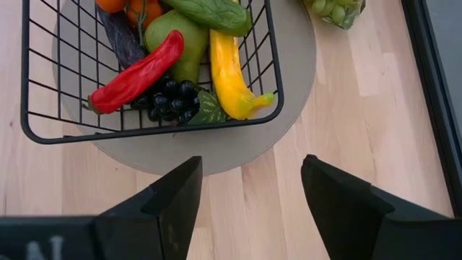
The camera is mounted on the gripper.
[request] If this photo were mirrored horizontally, on which side of the gripper would the pear @ (186, 63) appear, right or left?
[reply] right
[request] Once the image is turned upside down by a half-turn rotation, is the dark aubergine @ (118, 40) on the left or right of the banana @ (230, 79)?
[reply] right
[request] From the camera's view, to catch the dark aubergine @ (118, 40) before it topples sideways into the banana @ (230, 79), put the support on its left or right side?
[reply] right
[request] Viewing the camera frame through a mirror by mistake, on which side of the gripper would the pear @ (186, 63) seem to be, left or right?
[reply] right
